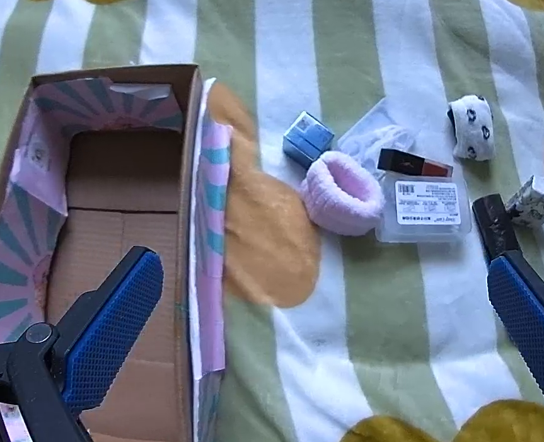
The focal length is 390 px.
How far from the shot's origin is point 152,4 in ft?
1.308

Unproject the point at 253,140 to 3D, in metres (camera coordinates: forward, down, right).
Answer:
(0.380, -0.079, -0.019)

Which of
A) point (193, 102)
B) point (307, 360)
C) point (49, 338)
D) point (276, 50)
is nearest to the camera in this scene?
point (49, 338)

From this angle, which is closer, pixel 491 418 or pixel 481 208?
pixel 491 418

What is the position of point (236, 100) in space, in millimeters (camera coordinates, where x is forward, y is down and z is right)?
(387, -123, -38)

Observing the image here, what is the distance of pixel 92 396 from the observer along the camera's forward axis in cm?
8.1

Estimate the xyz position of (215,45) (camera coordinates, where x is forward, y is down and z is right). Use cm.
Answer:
(39.8, -19.2, -6.7)

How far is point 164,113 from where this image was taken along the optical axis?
34.2 centimetres

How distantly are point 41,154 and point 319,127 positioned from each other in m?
0.267

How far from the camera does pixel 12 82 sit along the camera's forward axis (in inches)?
14.97

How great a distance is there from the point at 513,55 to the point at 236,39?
0.335 meters

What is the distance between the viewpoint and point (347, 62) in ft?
1.282

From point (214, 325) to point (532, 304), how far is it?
0.888 feet

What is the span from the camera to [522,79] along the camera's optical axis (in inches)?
14.74

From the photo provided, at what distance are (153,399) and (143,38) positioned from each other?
1.225 ft

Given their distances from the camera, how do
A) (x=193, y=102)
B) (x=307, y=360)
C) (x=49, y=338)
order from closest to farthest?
(x=49, y=338)
(x=193, y=102)
(x=307, y=360)

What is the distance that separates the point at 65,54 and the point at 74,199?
177 mm

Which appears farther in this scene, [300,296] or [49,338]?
[300,296]

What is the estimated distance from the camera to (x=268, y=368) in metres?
0.317

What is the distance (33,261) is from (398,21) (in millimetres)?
457

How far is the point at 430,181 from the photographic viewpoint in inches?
13.18

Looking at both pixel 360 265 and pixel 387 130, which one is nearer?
pixel 360 265

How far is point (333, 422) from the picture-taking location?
11.46 inches
